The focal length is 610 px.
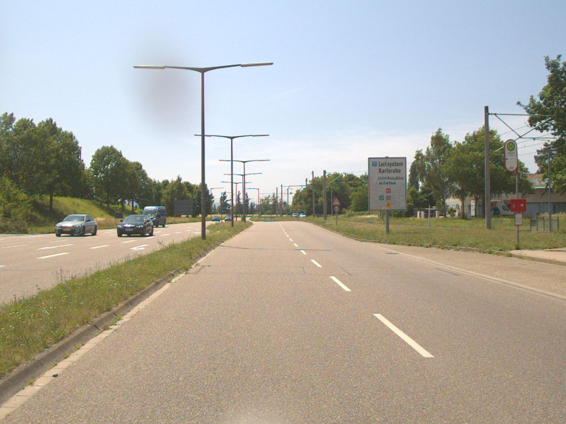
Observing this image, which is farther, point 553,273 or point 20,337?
point 553,273

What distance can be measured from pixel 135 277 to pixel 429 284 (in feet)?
21.7

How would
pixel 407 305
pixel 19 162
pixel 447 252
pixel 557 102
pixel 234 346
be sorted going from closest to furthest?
pixel 234 346 < pixel 407 305 < pixel 447 252 < pixel 557 102 < pixel 19 162

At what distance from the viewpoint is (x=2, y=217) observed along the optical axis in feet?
164

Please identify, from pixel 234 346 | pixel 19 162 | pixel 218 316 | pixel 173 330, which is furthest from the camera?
pixel 19 162

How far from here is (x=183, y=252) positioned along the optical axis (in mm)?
20584

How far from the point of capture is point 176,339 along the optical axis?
7.49 m

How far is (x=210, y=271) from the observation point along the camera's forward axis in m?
16.8

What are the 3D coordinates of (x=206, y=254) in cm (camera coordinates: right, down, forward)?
(-292, 155, 2297)

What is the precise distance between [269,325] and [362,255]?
1665 centimetres

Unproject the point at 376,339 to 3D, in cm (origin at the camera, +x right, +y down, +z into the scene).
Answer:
(116, 152, 758)

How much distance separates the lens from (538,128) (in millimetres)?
46862

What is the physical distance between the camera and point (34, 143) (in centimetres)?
6450

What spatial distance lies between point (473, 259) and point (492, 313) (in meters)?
12.1

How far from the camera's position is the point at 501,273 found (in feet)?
54.2

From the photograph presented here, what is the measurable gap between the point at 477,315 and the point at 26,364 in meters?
6.88

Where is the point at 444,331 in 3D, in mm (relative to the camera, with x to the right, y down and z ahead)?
(2189, 1540, 8214)

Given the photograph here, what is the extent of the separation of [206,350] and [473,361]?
292 cm

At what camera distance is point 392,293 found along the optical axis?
40.3ft

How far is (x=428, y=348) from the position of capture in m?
7.08

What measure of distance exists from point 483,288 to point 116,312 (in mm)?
8310

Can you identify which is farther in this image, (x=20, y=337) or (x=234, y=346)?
(x=234, y=346)

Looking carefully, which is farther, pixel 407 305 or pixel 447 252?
pixel 447 252
